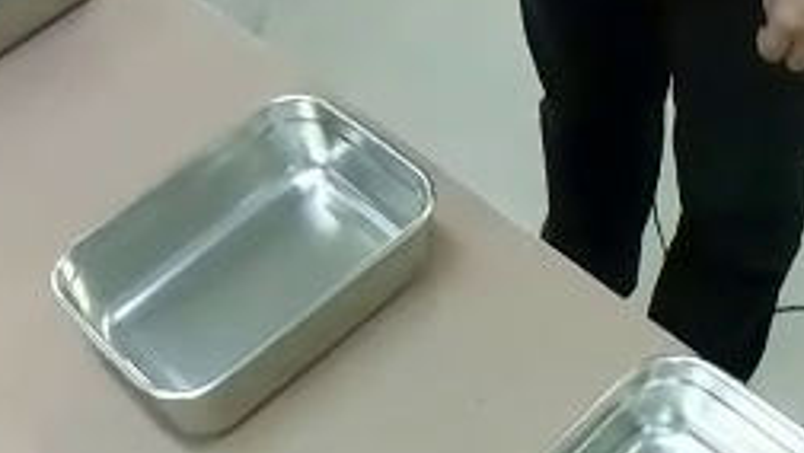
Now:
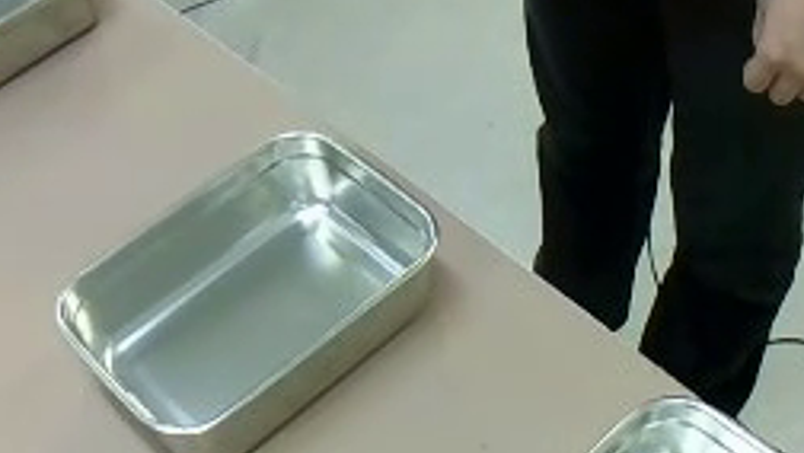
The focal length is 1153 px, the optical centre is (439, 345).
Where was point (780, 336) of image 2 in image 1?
[788, 304]
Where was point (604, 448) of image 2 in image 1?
[603, 407]
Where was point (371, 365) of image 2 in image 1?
[370, 328]
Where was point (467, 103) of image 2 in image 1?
[473, 74]
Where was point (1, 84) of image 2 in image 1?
out of view
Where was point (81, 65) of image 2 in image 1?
[77, 36]
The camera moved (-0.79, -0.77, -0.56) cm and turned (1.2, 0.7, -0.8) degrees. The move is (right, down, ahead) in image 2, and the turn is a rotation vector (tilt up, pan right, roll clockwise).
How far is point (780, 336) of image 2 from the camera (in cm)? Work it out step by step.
Match in image 1: (788, 304)
Lens distortion: too large to triangulate
Estimated depth ≈ 168.1 cm
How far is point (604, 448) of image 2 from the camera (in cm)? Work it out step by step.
Match in image 1: (603, 407)
Lens distortion: small
With the camera's turn undone = (603, 407) rotated by (-1.2, -0.7, 0.8) degrees = (588, 433)
Parallax in x = 588 − 604 = -16 px
Pixels from centre = 588 − 439 = 149 px
Depth = (focal length × move right − pixels from centre × move ahead) ÷ parallax = (1153 × (-0.79) − 149 × (-0.56)) ÷ (-16) = (-910.87 − (-83.44)) ÷ (-16) = -827.43 ÷ (-16) = 51.7 cm
